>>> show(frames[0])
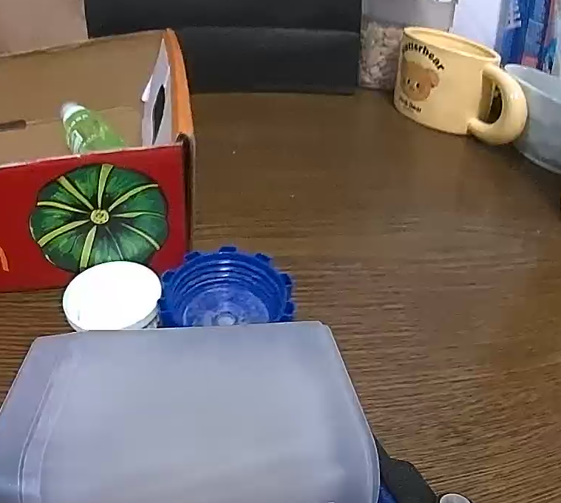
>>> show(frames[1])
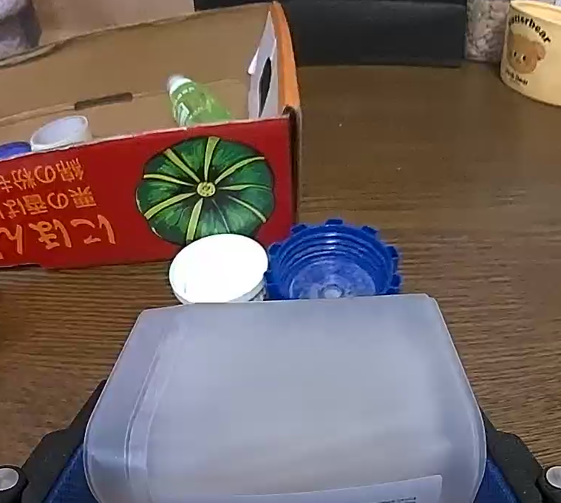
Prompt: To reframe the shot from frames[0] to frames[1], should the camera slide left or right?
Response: left

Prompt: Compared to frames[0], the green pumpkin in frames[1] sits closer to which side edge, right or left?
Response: right

